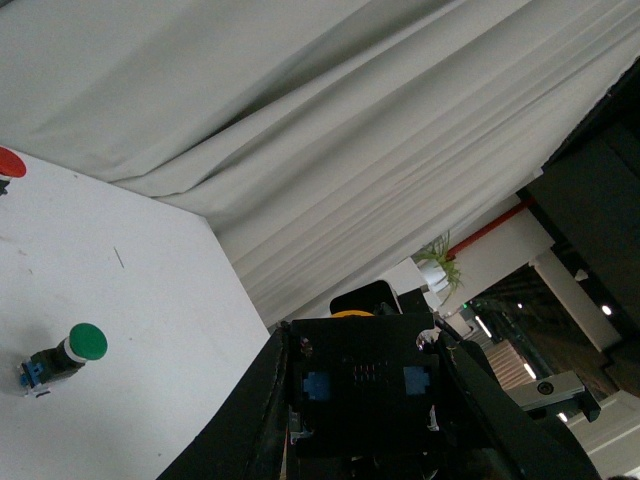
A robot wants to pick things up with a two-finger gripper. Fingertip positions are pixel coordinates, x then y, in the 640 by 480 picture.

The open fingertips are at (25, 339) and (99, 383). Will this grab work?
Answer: Yes

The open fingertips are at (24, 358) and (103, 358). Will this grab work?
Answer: Yes

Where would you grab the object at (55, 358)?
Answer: [[46, 330], [86, 380]]

